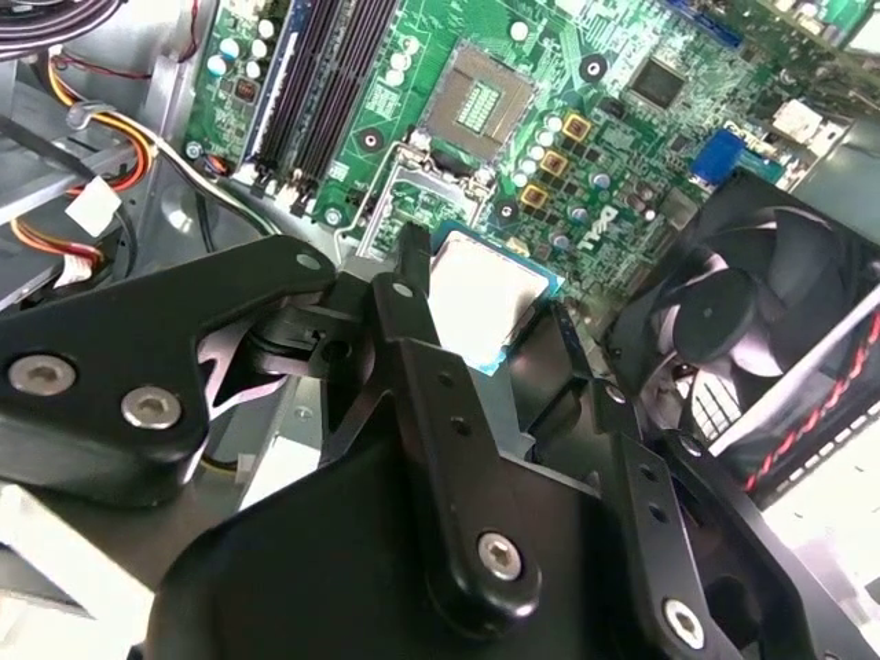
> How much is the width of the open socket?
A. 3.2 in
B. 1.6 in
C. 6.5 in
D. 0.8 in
B
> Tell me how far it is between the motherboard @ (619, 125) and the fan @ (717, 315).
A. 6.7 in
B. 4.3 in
B
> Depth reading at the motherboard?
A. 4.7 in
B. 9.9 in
B
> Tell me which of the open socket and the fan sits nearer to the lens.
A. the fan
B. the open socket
A
